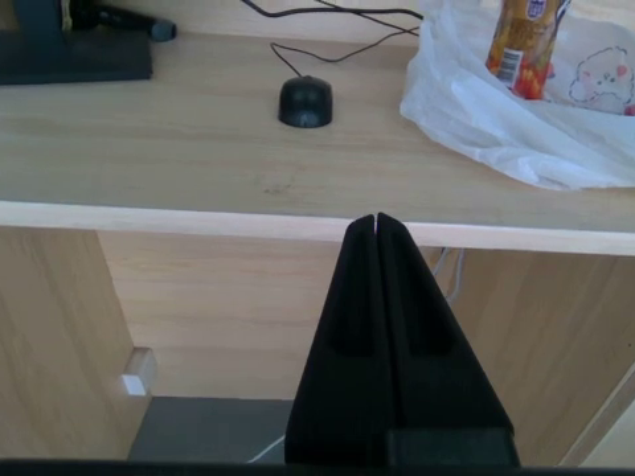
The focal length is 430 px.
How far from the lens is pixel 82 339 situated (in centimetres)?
82.1

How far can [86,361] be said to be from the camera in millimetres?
836

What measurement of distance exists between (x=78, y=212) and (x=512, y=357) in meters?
0.577

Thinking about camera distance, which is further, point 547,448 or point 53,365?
point 53,365

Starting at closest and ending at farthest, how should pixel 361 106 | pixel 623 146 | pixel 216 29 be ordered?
pixel 623 146 → pixel 361 106 → pixel 216 29

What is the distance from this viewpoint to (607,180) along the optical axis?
30.3 centimetres

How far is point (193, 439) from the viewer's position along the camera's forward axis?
3.551ft

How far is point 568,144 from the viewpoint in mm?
298

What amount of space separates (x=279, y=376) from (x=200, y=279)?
1.223 feet

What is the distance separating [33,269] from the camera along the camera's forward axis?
0.675 meters

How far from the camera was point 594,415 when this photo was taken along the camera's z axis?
0.434 meters

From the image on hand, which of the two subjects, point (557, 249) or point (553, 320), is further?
point (553, 320)

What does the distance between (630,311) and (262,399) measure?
0.974 meters

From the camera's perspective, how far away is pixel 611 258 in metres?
0.414

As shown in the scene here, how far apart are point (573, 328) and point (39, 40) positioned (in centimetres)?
69.1

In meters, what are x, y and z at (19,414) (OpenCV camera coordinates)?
(-0.452, 0.268, 0.666)

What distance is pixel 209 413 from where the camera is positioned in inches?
44.30

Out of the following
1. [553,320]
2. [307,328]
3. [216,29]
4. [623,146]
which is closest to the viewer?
[623,146]

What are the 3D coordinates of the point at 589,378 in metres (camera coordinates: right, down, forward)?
(0.293, 0.153, 0.445)

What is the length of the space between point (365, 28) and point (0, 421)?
2.538ft

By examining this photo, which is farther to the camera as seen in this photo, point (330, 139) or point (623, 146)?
point (330, 139)

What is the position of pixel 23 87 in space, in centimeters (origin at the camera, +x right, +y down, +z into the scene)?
(-29.8, -15.2, 45.2)

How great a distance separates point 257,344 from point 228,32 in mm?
691
